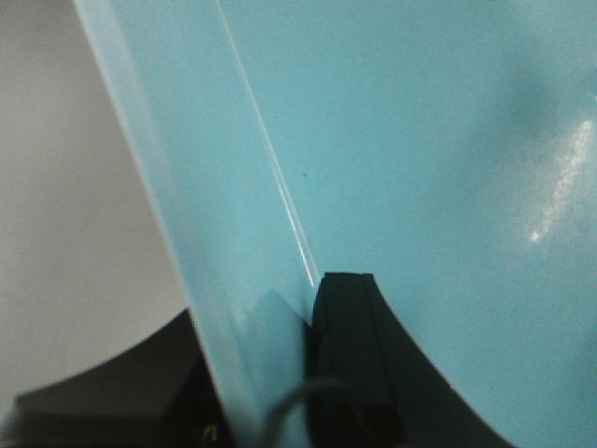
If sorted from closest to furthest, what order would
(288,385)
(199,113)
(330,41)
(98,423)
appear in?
1. (98,423)
2. (288,385)
3. (199,113)
4. (330,41)

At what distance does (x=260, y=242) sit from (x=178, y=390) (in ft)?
0.177

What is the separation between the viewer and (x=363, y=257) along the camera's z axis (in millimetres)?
165

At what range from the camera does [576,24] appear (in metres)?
0.168

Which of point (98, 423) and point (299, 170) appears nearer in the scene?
point (98, 423)

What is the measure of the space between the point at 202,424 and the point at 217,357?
0.010 m

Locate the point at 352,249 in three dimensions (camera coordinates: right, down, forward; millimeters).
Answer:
(23, 17, 164)

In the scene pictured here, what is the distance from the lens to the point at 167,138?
0.113 m

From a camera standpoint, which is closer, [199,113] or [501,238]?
[199,113]

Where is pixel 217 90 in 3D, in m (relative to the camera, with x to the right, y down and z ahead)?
(-0.018, -0.030, 0.121)

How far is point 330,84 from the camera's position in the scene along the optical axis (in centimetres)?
16.0

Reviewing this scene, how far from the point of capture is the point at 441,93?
0.162 meters

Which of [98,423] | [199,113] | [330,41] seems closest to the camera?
[98,423]

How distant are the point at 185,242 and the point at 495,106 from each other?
0.401ft

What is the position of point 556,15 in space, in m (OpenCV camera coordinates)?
(0.097, -0.068, 0.166)

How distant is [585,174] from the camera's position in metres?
0.167

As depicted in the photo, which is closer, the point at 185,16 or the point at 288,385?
the point at 288,385

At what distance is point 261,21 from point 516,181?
106 millimetres

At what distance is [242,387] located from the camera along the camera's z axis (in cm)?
7.4

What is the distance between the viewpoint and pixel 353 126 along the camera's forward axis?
0.528ft

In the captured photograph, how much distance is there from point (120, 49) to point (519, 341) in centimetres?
16.2

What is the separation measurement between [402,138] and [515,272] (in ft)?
0.201

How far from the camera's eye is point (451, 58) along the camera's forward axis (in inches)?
6.40
